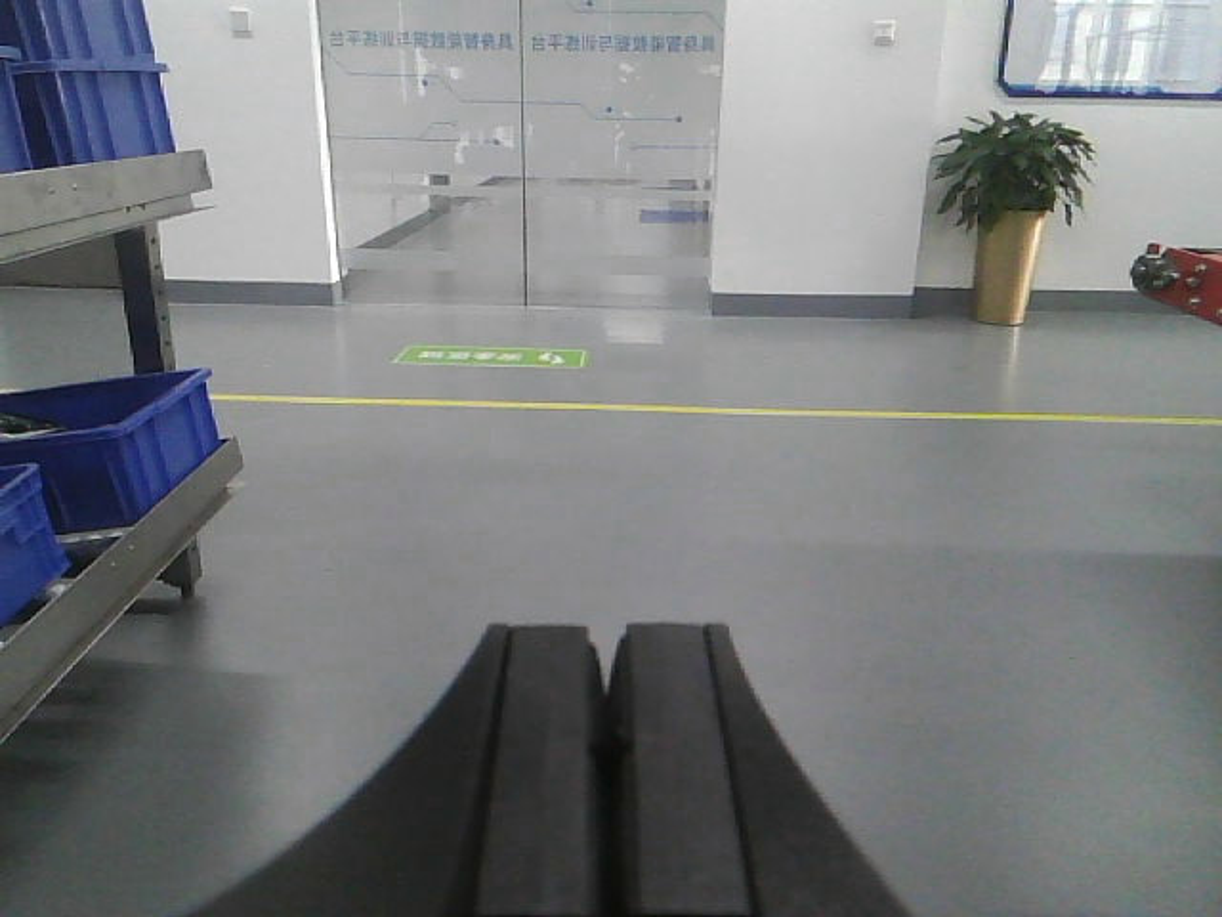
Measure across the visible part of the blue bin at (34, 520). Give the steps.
Actual size ≈ 17.3 cm
Edges: (34, 467), (34, 597)
Size in the image = 597 - 467 = 130 px
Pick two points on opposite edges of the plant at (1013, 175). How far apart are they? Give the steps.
Actual size ≈ 41.2 cm
Edges: (1013, 115), (1013, 209)
Size in the image = 209 - 115 = 94 px
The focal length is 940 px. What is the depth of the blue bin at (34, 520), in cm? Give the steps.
Depth = focal length · actual size / size in the image = 940 · 17.3 / 130 = 125.1 cm
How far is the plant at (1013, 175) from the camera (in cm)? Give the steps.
Depth = focal length · actual size / size in the image = 940 · 41.2 / 94 = 412.0 cm
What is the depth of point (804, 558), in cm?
211.6
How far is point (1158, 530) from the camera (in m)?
2.28
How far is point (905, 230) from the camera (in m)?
4.28
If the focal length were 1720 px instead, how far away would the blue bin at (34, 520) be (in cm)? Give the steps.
Depth = focal length · actual size / size in the image = 1720 · 17.3 / 130 = 228.9 cm
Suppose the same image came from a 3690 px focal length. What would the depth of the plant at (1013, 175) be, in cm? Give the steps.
Depth = focal length · actual size / size in the image = 3690 · 41.2 / 94 = 1617.3 cm
